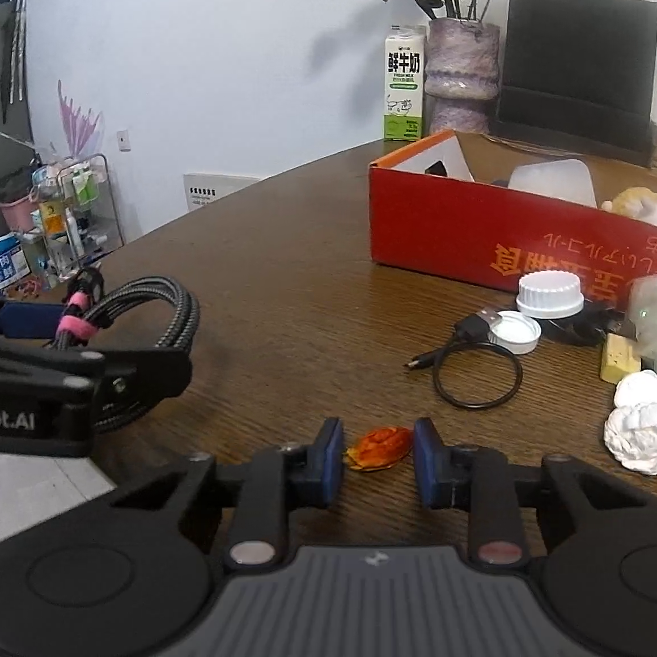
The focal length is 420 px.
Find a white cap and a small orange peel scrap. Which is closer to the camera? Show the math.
White cap: pixel (549, 292), depth ≈ 22.6 cm
Small orange peel scrap: pixel (380, 445), depth ≈ 15.9 cm
Comparison: 15.9 < 22.6
Closer: small orange peel scrap
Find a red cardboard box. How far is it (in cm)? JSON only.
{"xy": [491, 237], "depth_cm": 25.9}
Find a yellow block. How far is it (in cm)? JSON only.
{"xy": [618, 356], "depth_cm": 20.5}
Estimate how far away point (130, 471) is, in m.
0.158
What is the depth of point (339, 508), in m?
0.152
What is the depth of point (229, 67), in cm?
95.2
